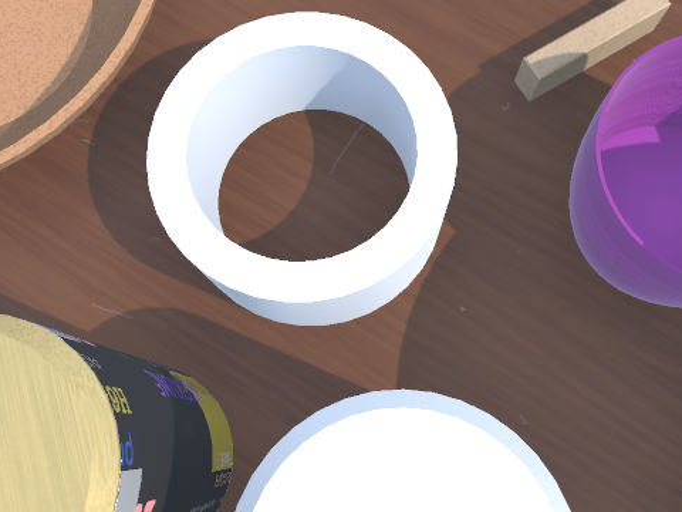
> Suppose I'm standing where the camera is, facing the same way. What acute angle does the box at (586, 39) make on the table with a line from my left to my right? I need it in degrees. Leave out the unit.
31
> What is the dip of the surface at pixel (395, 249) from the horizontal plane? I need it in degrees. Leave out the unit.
0
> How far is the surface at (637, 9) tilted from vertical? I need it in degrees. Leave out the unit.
90
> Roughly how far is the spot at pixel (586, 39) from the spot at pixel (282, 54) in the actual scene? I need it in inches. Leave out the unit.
4.6
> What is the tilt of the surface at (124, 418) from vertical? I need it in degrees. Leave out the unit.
0
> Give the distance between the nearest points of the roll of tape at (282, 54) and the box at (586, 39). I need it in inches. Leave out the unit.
1.7
